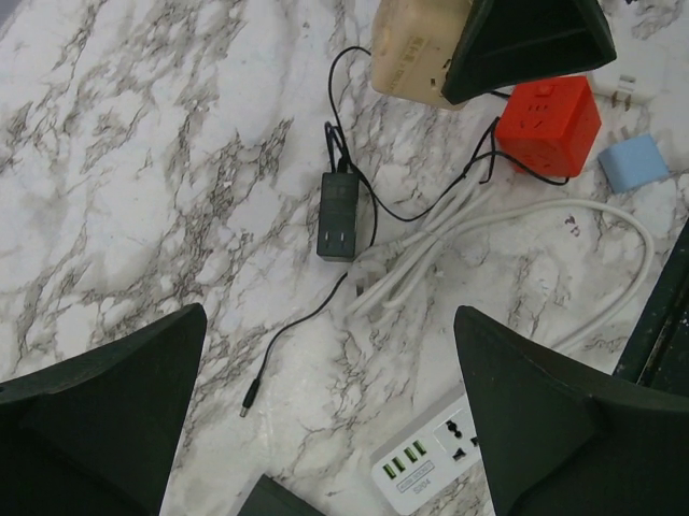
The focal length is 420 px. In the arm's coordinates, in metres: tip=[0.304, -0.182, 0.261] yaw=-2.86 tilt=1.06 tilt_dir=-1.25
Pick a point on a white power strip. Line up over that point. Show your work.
White power strip: at (434, 450)
Going straight down, the gripper lands at: (359, 333)
Offset right in the image ≈ 0.063 m
Offset up in the image ≈ -0.096 m
Image right, in the arm's axes = (cos(yaw), sin(yaw)) = (cos(-2.86), sin(-2.86)) = (-0.961, -0.278)
Image up, in the arm's axes = (-sin(yaw), cos(yaw)) = (0.278, -0.961)
Move = offset right * image right + offset up * image up = 0.063 * (-0.961, -0.278) + (-0.096) * (0.278, -0.961) = (-0.087, 0.075) m
New position = tip + move = (0.304, -0.182) + (-0.087, 0.075) = (0.217, -0.107) m
Distance to move = sqrt((-0.087)^2 + 0.075^2) = 0.115 m
Lined up before the move (within 0.02 m)? 0.115 >= 0.02, so no
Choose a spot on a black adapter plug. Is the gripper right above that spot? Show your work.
Black adapter plug: at (336, 246)
Going straight down, the gripper lands at: (359, 333)
Offset right in the image ≈ -0.017 m
Offset up in the image ≈ 0.071 m
Image right, in the arm's axes = (cos(yaw), sin(yaw)) = (cos(-2.86), sin(-2.86)) = (-0.961, -0.278)
Image up, in the arm's axes = (-sin(yaw), cos(yaw)) = (0.278, -0.961)
Move = offset right * image right + offset up * image up = -0.017 * (-0.961, -0.278) + 0.071 * (0.278, -0.961) = (0.036, -0.064) m
New position = tip + move = (0.304, -0.182) + (0.036, -0.064) = (0.340, -0.246) m
Distance to move = sqrt(0.036^2 + (-0.064)^2) = 0.073 m
Lined up (within 0.02 m)? 0.073 >= 0.02, so no
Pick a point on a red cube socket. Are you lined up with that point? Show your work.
Red cube socket: at (549, 126)
Going straight down, the gripper lands at: (359, 333)
Offset right in the image ≈ 0.154 m
Offset up in the image ≈ 0.159 m
Image right, in the arm's axes = (cos(yaw), sin(yaw)) = (cos(-2.86), sin(-2.86)) = (-0.961, -0.278)
Image up, in the arm's axes = (-sin(yaw), cos(yaw)) = (0.278, -0.961)
Move = offset right * image right + offset up * image up = 0.154 * (-0.961, -0.278) + 0.159 * (0.278, -0.961) = (-0.104, -0.196) m
New position = tip + move = (0.304, -0.182) + (-0.104, -0.196) = (0.200, -0.378) m
Distance to move = sqrt((-0.104)^2 + (-0.196)^2) = 0.222 m
Lined up (within 0.02 m)? 0.222 >= 0.02, so no
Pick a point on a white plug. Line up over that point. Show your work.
White plug: at (632, 80)
Going straight down, the gripper lands at: (359, 333)
Offset right in the image ≈ 0.261 m
Offset up in the image ≈ 0.235 m
Image right, in the arm's axes = (cos(yaw), sin(yaw)) = (cos(-2.86), sin(-2.86)) = (-0.961, -0.278)
Image up, in the arm's axes = (-sin(yaw), cos(yaw)) = (0.278, -0.961)
Move = offset right * image right + offset up * image up = 0.261 * (-0.961, -0.278) + 0.235 * (0.278, -0.961) = (-0.185, -0.298) m
New position = tip + move = (0.304, -0.182) + (-0.185, -0.298) = (0.119, -0.480) m
Distance to move = sqrt((-0.185)^2 + (-0.298)^2) = 0.351 m
Lined up before the move (within 0.02 m)? 0.351 >= 0.02, so no
